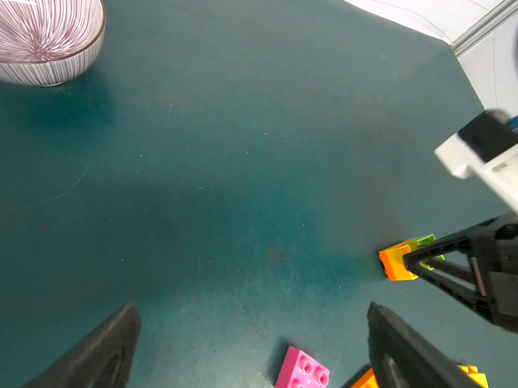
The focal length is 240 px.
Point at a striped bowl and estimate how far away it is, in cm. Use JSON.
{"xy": [23, 32], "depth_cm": 20.5}
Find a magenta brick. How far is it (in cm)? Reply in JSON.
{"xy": [302, 382], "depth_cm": 18.2}
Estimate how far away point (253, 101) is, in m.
0.288
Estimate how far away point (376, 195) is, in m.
0.309
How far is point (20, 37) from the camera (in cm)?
20.3
